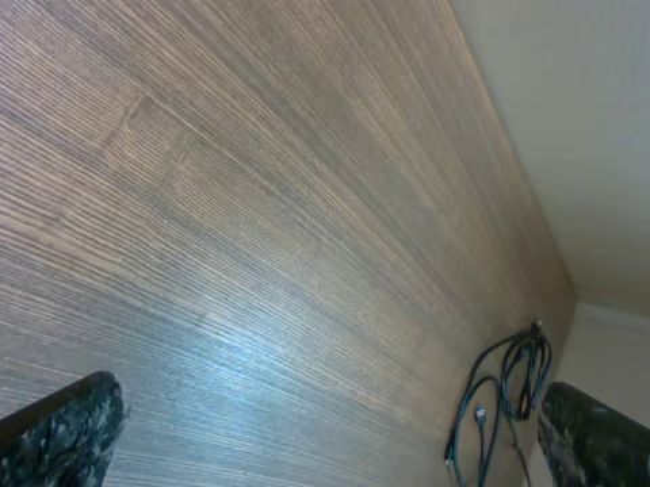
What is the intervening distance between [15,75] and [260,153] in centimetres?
14.0

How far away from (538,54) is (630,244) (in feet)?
1.286

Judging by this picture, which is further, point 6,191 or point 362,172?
point 362,172

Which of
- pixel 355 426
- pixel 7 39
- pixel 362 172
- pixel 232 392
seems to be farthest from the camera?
pixel 355 426

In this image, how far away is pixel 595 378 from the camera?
33.98 inches

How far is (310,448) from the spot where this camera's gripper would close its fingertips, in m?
0.320

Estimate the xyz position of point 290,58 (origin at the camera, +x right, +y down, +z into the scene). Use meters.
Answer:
(-0.024, -0.130, 0.309)

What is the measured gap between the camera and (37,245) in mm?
216

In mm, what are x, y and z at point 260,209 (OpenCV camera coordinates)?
(-45, -24, 309)

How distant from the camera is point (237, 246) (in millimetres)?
299

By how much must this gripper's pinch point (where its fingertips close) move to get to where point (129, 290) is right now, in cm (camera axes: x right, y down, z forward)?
(-11.2, -0.8, 15.6)

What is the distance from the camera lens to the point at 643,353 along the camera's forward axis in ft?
2.729

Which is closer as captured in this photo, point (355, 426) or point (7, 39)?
point (7, 39)

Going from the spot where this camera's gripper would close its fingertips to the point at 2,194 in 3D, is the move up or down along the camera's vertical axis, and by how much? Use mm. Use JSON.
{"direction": "up", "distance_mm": 57}

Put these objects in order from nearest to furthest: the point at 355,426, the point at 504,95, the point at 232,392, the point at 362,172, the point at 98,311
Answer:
the point at 98,311, the point at 232,392, the point at 362,172, the point at 355,426, the point at 504,95

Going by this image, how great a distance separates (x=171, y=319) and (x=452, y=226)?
342 mm

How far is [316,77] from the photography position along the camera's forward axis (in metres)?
0.328

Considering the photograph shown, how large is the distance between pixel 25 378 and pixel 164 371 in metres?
0.074

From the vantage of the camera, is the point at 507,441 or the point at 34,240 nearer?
the point at 34,240

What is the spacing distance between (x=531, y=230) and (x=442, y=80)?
0.346 metres

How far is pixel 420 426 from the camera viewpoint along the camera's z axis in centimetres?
51.5

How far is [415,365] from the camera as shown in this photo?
486 millimetres

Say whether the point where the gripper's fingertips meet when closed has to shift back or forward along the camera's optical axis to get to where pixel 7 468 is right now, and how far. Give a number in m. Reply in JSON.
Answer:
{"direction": "back", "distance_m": 0.031}

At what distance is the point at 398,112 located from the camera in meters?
0.404

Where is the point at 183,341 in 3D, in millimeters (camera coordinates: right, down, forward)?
(-89, 62, 279)

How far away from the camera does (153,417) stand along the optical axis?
0.892 feet

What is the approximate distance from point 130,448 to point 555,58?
50.9 centimetres
